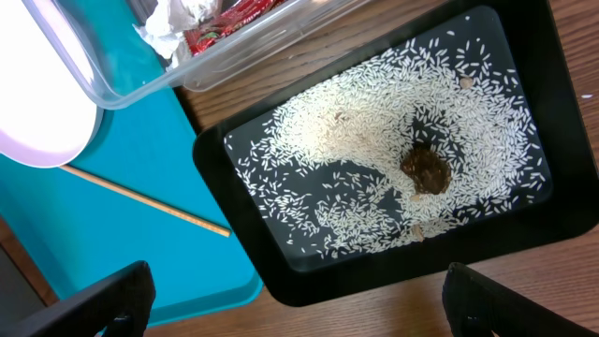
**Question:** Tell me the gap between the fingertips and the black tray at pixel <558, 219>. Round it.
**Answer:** around 26 cm

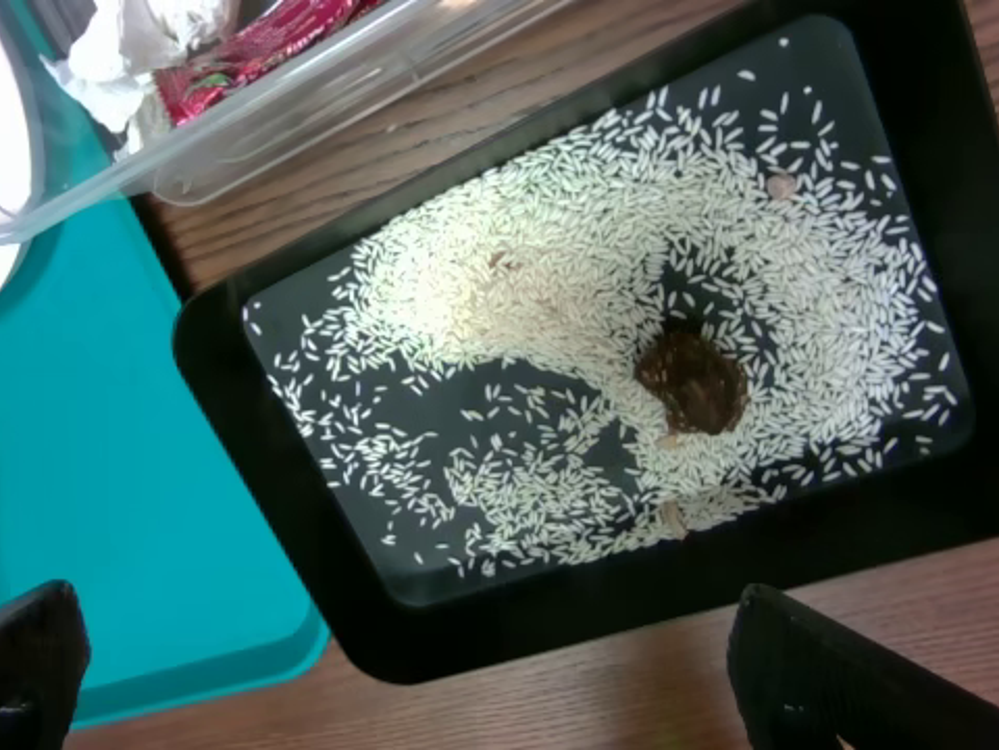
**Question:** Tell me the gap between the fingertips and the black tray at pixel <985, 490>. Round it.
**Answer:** around 26 cm

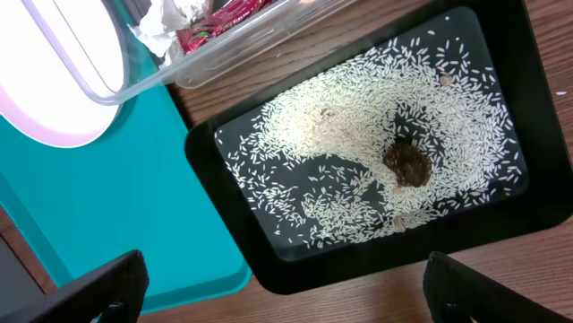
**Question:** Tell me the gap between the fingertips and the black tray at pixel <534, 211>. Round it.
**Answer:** around 26 cm

